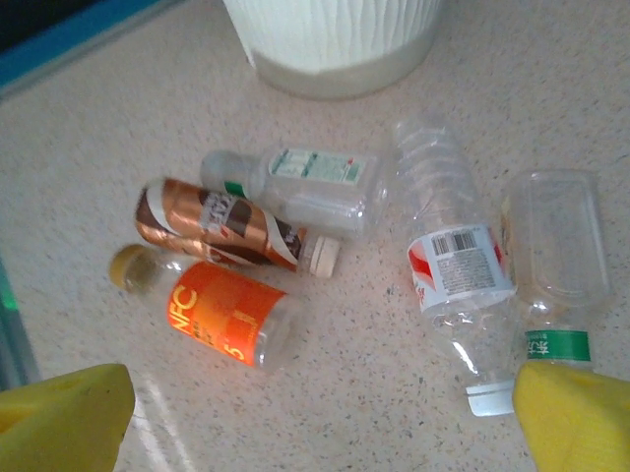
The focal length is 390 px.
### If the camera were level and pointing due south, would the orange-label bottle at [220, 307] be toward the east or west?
East.

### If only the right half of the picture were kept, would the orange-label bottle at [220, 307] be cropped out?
Yes.

